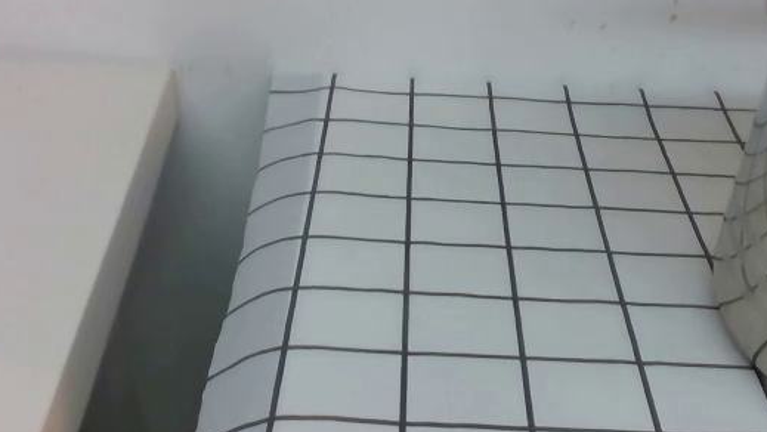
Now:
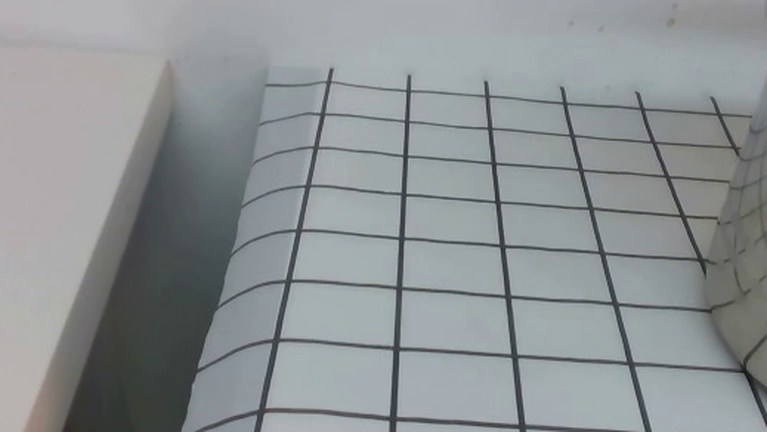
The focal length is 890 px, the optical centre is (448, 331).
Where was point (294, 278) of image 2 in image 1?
[301, 285]
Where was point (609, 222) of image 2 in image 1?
[615, 220]
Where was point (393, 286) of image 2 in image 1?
[400, 290]
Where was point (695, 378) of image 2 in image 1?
[704, 375]
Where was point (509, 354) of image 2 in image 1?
[517, 356]
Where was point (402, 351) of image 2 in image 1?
[410, 355]
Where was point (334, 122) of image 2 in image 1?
[338, 127]
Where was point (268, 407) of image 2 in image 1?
[277, 414]
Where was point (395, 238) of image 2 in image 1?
[401, 242]
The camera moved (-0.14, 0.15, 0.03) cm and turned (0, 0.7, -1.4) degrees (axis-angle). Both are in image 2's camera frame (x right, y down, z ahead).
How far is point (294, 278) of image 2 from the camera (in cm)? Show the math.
Same point in image 1: (301, 285)
Lens distortion: small
With the camera's turn undone = (301, 285) rotated by (0, -0.7, 1.4) degrees = (291, 281)
Shift in x = 291 - 294 = -3 px, too small to triangulate
Estimated depth ≈ 40.0 cm
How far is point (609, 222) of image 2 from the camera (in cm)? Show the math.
Same point in image 1: (615, 220)
Lens distortion: small
With the camera's turn undone = (615, 220) rotated by (0, -0.7, 1.4) degrees = (606, 224)
Shift in x = 606 - 609 = -3 px, too small to triangulate
Estimated depth ≈ 46.5 cm
